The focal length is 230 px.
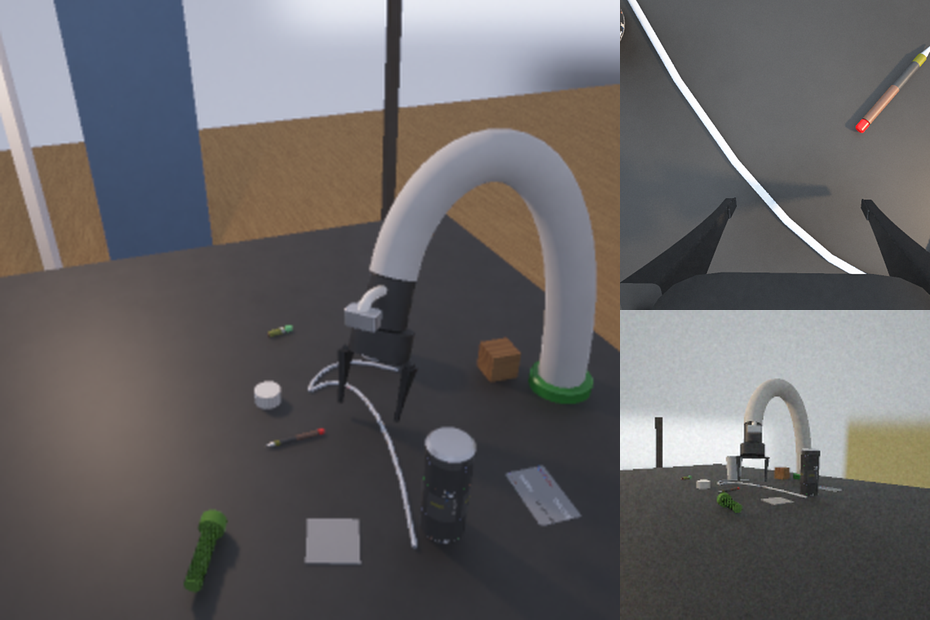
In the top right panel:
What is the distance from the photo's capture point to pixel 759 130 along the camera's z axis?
0.18 metres

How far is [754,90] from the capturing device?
0.585 feet

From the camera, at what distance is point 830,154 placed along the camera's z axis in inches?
6.67

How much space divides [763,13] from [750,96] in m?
0.07

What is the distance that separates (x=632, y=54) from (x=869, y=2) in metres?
0.19

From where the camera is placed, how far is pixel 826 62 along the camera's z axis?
174 millimetres

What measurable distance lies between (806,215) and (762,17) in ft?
0.51

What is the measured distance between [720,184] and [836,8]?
0.16m

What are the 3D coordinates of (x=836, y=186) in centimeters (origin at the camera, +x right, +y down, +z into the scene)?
(4.5, 2.3, 16.8)

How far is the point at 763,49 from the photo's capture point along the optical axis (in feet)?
0.59

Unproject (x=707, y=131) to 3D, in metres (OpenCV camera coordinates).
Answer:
(-0.050, -0.017, 0.180)

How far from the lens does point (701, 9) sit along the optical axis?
7.33 inches

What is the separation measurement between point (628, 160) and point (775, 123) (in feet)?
0.37

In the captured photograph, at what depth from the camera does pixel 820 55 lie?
17.5cm

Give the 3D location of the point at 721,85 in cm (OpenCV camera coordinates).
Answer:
(-4.0, -5.2, 18.1)

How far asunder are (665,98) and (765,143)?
0.08 m

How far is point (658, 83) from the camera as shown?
186 millimetres

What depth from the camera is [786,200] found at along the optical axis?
17.1 centimetres
